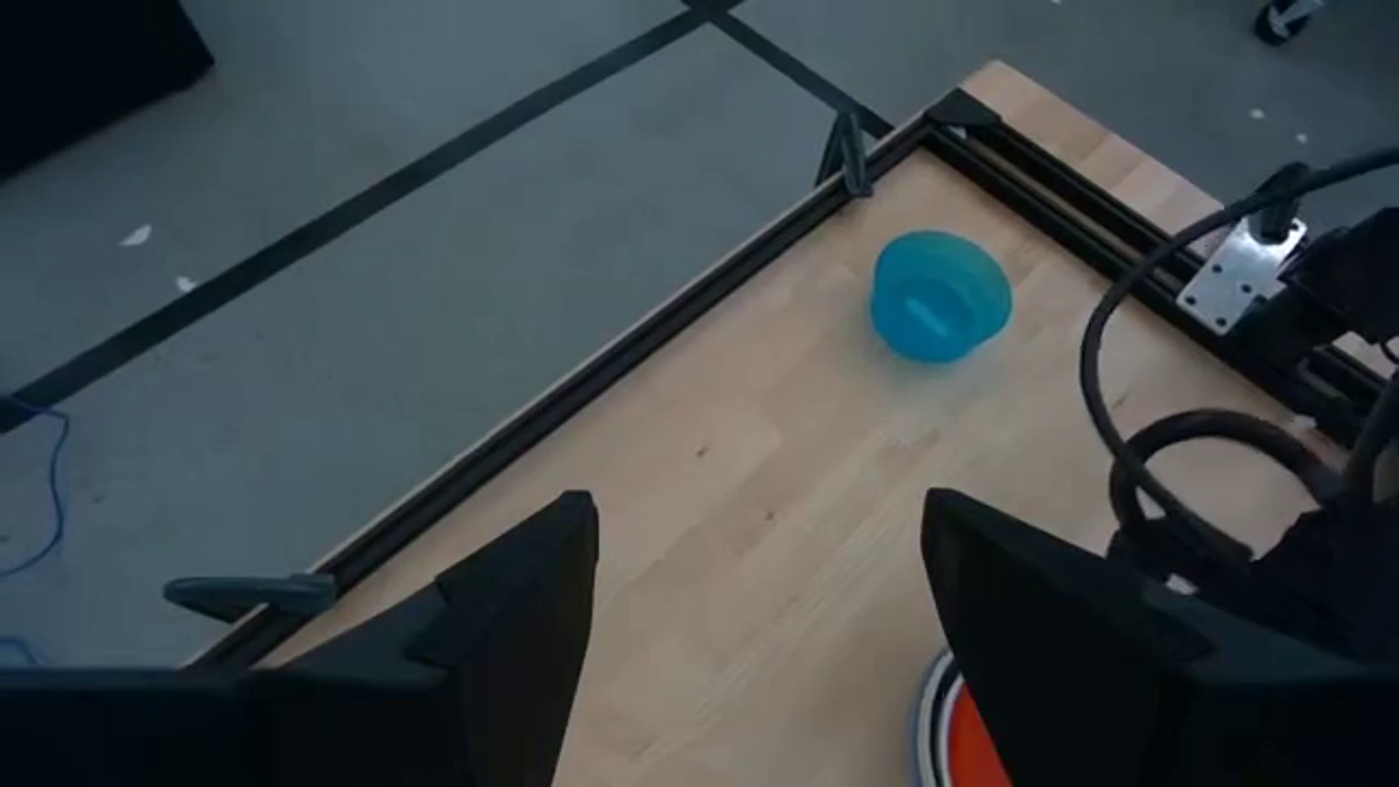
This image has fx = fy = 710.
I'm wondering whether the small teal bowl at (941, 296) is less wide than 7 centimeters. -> no
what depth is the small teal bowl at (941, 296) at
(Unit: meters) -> about 0.634 meters
